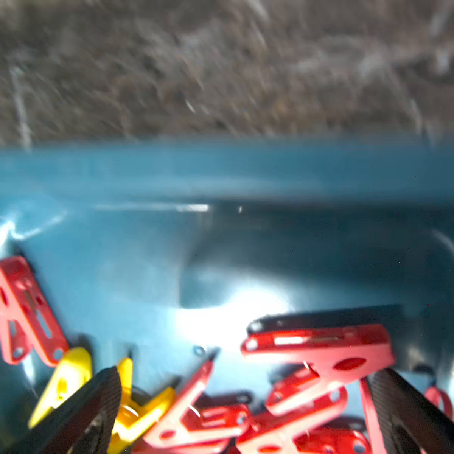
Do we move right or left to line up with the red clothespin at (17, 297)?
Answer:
left
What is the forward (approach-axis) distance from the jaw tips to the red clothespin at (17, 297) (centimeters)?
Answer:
3.5
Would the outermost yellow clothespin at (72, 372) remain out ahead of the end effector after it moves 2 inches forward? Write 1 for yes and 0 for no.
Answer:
0
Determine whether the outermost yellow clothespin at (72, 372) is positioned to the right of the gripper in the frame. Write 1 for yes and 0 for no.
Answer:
0
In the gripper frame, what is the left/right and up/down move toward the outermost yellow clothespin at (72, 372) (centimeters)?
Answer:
left 8.8 / down 2.9
